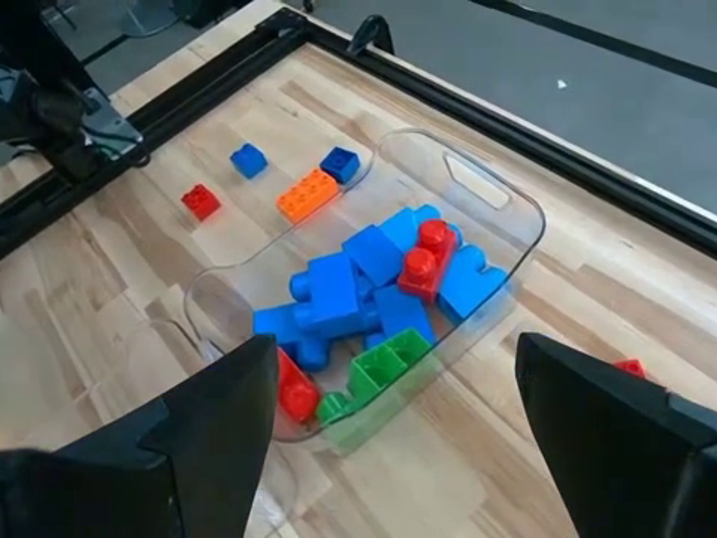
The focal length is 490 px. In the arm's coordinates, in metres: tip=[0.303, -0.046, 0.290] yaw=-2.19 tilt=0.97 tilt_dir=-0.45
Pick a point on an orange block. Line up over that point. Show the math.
Orange block: at (312, 192)
Going straight down, the gripper lands at: (470, 522)
Offset right in the picture ≈ -0.130 m
Offset up in the picture ≈ 0.326 m
Picture right, in the arm's axes = (cos(yaw), sin(yaw)) = (cos(-2.19), sin(-2.19)) = (-0.580, -0.814)
Picture up, in the arm's axes = (-sin(yaw), cos(yaw)) = (0.814, -0.580)
Move = offset right × picture right + offset up × picture up = -0.130 × (-0.580, -0.814) + 0.326 × (0.814, -0.580) = (0.341, -0.083) m
Target = tip + move = (0.303, -0.046) + (0.341, -0.083) = (0.644, -0.129) m
Distance to move = √(0.341² + (-0.083)²) = 0.351 m
Lined up before moving (within 0.02 m)? 0.351 ≥ 0.02, so no
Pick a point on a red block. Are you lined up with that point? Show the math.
Red block: at (429, 256)
Going straight down, the gripper lands at: (470, 522)
Offset right in the picture ≈ -0.007 m
Offset up in the picture ≈ 0.193 m
Picture right, in the arm's axes = (cos(yaw), sin(yaw)) = (cos(-2.19), sin(-2.19)) = (-0.580, -0.814)
Picture up, in the arm's axes = (-sin(yaw), cos(yaw)) = (0.814, -0.580)
Move = offset right × picture right + offset up × picture up = -0.007 × (-0.580, -0.814) + 0.193 × (0.814, -0.580) = (0.161, -0.106) m
Target = tip + move = (0.303, -0.046) + (0.161, -0.106) = (0.464, -0.152) m
Distance to move = √(0.161² + (-0.106)²) = 0.193 m
Lined up (within 0.02 m)? 0.193 ≥ 0.02, so no
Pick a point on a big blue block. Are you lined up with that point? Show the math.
Big blue block: at (369, 247)
Going straight down, the gripper lands at: (470, 522)
Offset right in the picture ≈ -0.061 m
Offset up in the picture ≈ 0.224 m
Picture right, in the arm's axes = (cos(yaw), sin(yaw)) = (cos(-2.19), sin(-2.19)) = (-0.580, -0.814)
Picture up, in the arm's axes = (-sin(yaw), cos(yaw)) = (0.814, -0.580)
Move = offset right × picture right + offset up × picture up = -0.061 × (-0.580, -0.814) + 0.224 × (0.814, -0.580) = (0.218, -0.080) m
Target = tip + move = (0.303, -0.046) + (0.218, -0.080) = (0.521, -0.126) m
Distance to move = √(0.218² + (-0.080)²) = 0.232 m
Lined up (within 0.02 m)? 0.232 ≥ 0.02, so no
